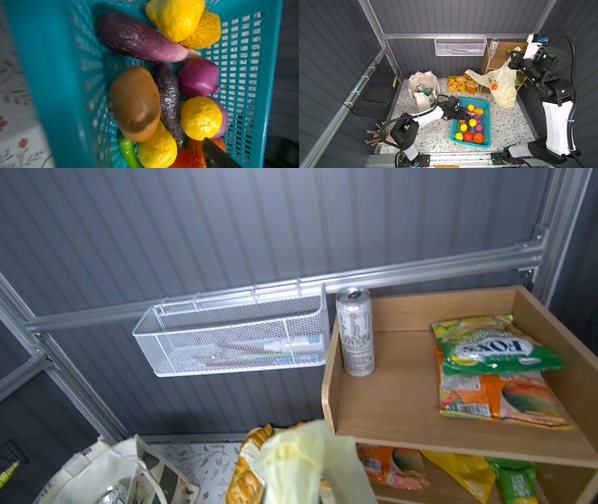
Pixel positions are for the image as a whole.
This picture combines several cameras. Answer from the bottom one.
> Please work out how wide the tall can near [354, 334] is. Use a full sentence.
Edge to edge, the tall can near [354, 334] spans 0.05 metres.
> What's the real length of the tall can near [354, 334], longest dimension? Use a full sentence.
End to end, the tall can near [354, 334] spans about 0.15 metres.
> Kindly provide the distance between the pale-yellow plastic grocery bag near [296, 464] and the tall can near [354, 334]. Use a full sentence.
The distance of the pale-yellow plastic grocery bag near [296, 464] from the tall can near [354, 334] is about 0.34 metres.
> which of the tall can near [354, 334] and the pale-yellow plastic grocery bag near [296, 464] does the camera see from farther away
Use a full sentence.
In terms of distance to the camera, between the tall can near [354, 334] and the pale-yellow plastic grocery bag near [296, 464] the larger belongs to the tall can.
